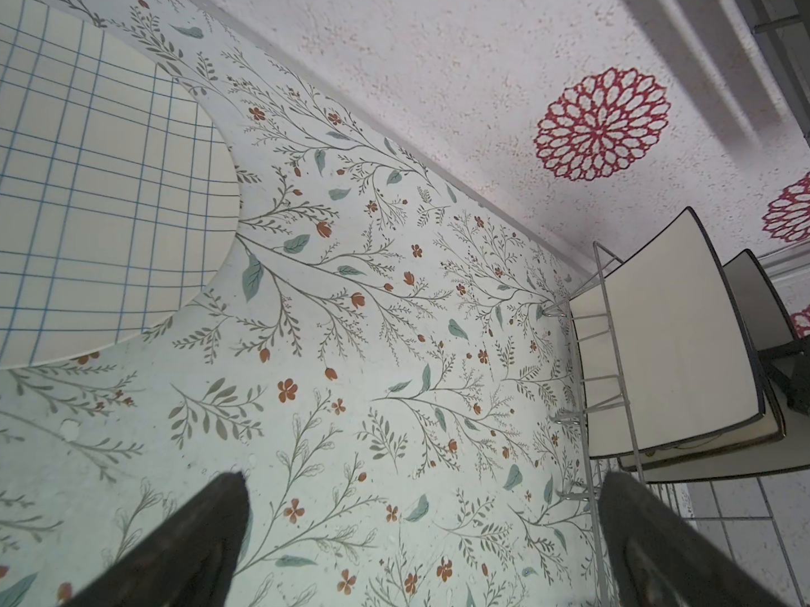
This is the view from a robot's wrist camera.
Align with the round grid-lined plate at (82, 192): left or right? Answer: left
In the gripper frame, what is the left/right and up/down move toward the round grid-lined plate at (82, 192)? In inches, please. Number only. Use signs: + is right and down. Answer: [-9.2, -0.9]
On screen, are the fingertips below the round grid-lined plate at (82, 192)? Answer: yes
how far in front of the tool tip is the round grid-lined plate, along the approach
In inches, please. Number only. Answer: 7.8
